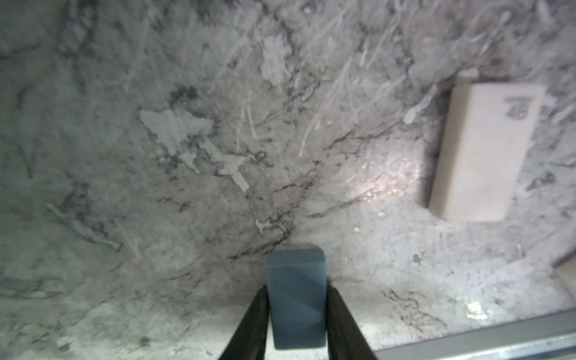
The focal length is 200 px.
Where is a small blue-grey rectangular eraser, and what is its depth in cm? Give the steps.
Position in the image: (295, 268)
Edge pixels: (269, 300), (326, 297)
Size in the image = √((326 − 269)² + (300 − 297)²) = 57 px
Real size ≈ 2.3 cm
Depth = focal length × real size / size in the image = 200 × 2.3 / 57 = 8.1 cm
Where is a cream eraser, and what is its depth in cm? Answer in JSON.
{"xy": [493, 113], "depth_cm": 6.4}
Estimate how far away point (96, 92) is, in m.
0.07
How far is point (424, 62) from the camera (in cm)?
6.8
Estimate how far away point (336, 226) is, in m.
0.09
